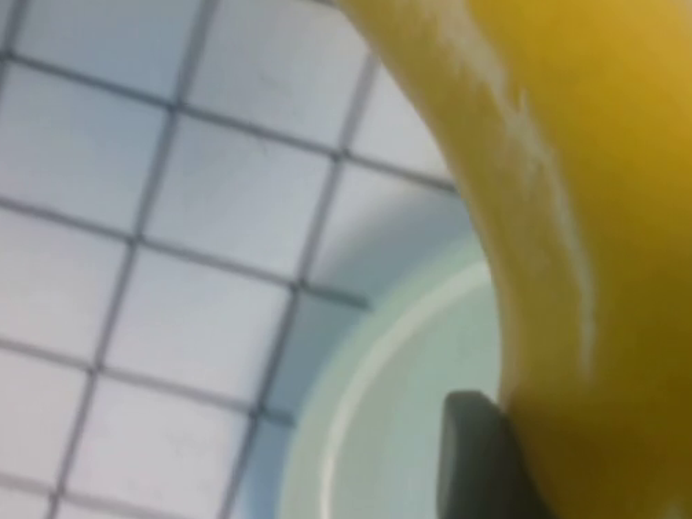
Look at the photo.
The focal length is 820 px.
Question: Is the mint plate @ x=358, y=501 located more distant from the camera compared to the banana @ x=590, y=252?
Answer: Yep.

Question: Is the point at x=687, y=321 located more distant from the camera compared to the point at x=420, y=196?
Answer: Nope.

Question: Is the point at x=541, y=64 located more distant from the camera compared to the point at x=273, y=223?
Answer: Nope.

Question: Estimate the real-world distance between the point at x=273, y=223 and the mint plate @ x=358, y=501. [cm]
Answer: 8.3 centimetres.

